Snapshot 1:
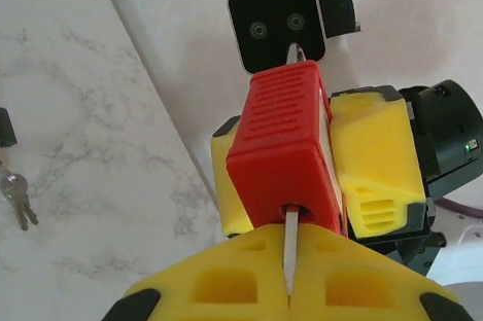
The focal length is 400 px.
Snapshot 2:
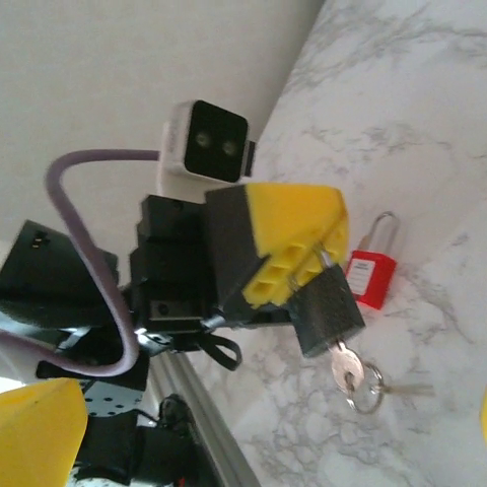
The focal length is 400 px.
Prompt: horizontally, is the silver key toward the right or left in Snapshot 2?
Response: Right.

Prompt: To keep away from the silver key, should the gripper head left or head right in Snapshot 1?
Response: Right.

